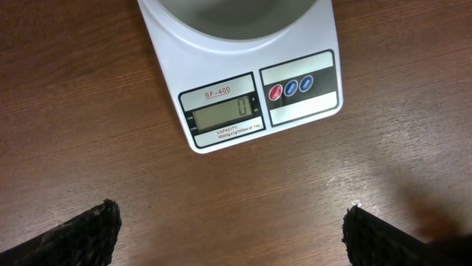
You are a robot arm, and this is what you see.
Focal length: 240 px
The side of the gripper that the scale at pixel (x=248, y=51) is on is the right.
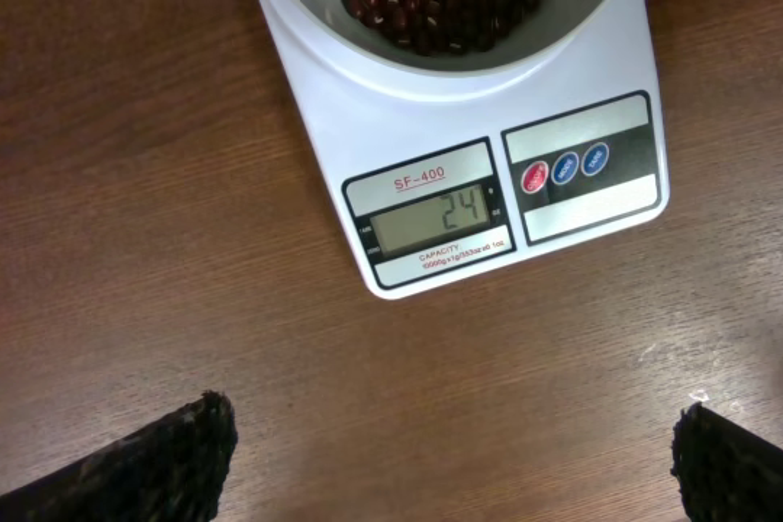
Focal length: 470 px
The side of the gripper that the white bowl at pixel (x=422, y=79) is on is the left.
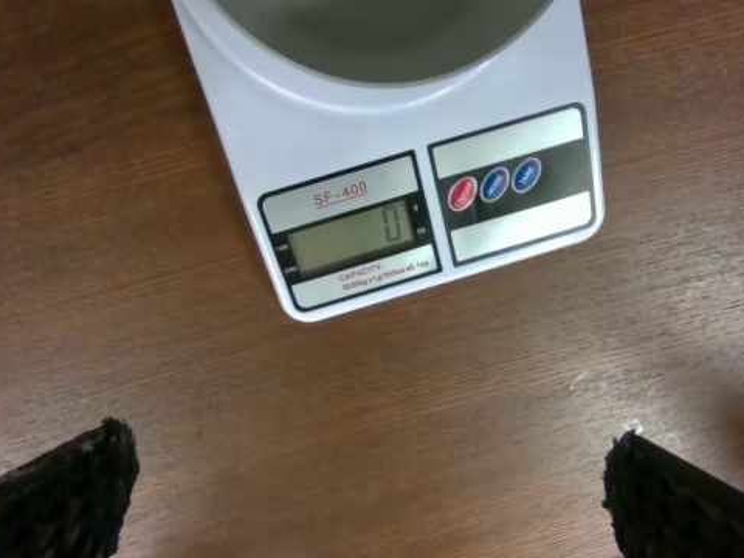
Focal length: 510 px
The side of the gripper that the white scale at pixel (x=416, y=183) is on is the right.
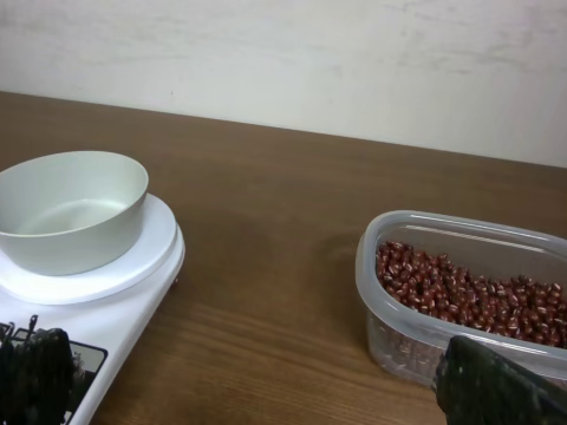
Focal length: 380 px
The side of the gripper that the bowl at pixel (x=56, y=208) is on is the left.
